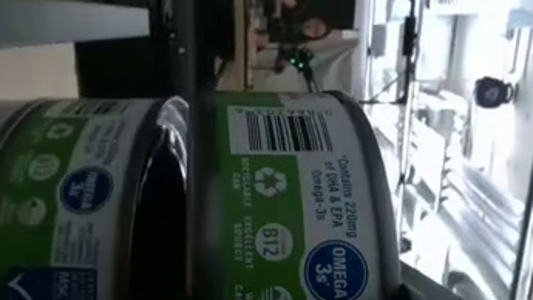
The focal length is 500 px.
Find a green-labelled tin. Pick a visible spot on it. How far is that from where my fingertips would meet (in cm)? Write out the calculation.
Where the fingertips would meet: at (278, 271), depth ≈ 11.0 cm
Green-labelled tin: at (295, 272), depth ≈ 8.1 cm
Forward = object depth − fingertip depth = 8.1 − 11.0 = -2.9 cm
Right of the fingertips ≈ 0.0 cm
Down from the fingertips ≈ -0.5 cm
Straight-line distance = √(forward² + right² + down²) = √((-2.9)² + 0.0² + (-0.5)²) = 2.9 cm
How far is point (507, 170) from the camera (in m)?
3.52
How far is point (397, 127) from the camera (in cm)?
418.8
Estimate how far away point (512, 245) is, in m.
3.39
